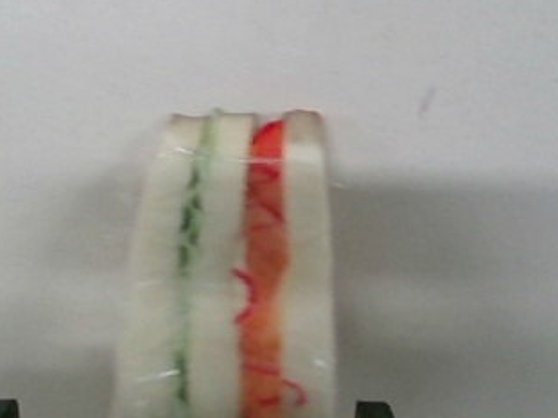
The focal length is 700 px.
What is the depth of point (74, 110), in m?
0.210
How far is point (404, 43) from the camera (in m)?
0.211
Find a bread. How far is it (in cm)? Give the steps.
Position in the image: (230, 354)
Edge pixels: (116, 363), (337, 369)
Apparent size = √((337 - 116)² + (369 - 363)²) = 221 px
Physical size ≈ 5.0 cm
Depth = focal length × physical size / apparent size = 700 × 5.0 / 221 = 15.8 cm
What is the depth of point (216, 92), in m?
0.211
